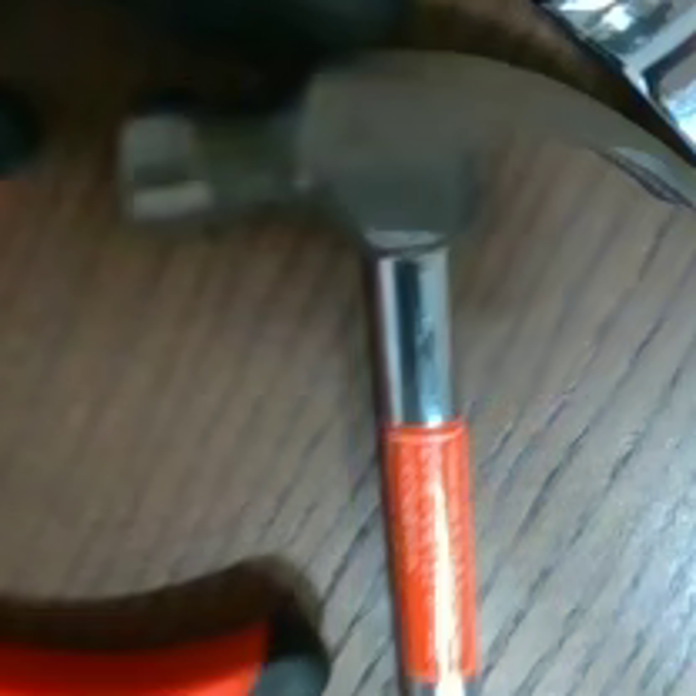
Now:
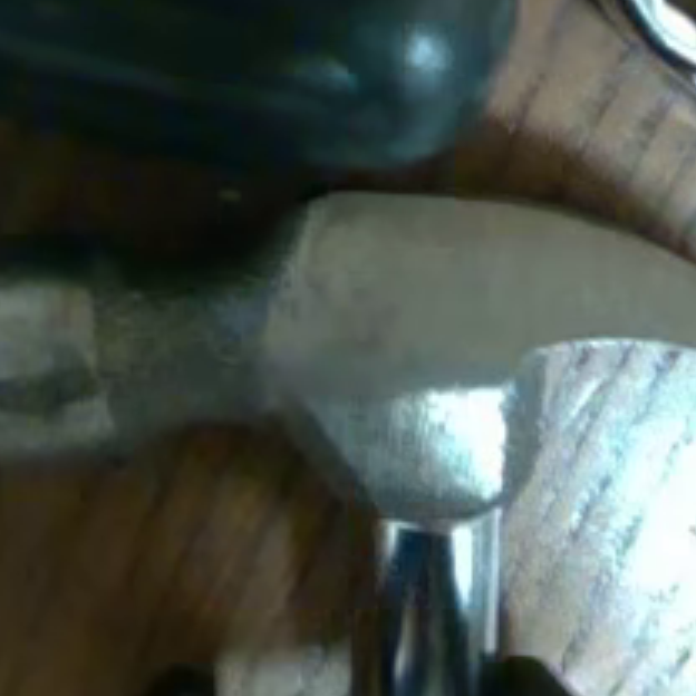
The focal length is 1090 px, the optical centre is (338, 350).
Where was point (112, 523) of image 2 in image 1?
[169, 296]
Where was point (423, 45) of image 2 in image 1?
out of view
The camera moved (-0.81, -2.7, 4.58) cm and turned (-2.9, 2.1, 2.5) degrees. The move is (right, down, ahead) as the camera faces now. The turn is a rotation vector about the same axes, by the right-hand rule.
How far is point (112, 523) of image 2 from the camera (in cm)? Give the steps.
Match in image 1: (169, 296)
Lens distortion: small
Corrected for the turn = (169, 296) rotated by (2.9, -2.1, -2.5) degrees = (124, 248)
Shift in y = 248 - 523 = -275 px
Pixels from centre = 248 - 350 = -102 px
Depth = (focal length * move down - pixels from centre * move ahead) / shift = (1090 * (-2.7) - (-102) * 4.58) / (-275) = (-2943 - (-467.16)) / (-275) = -2475.84 / (-275) = 9.0 cm
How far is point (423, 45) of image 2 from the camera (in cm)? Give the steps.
Match in image 1: out of view, so can't triangulate
Estimated depth: about 6.3 cm
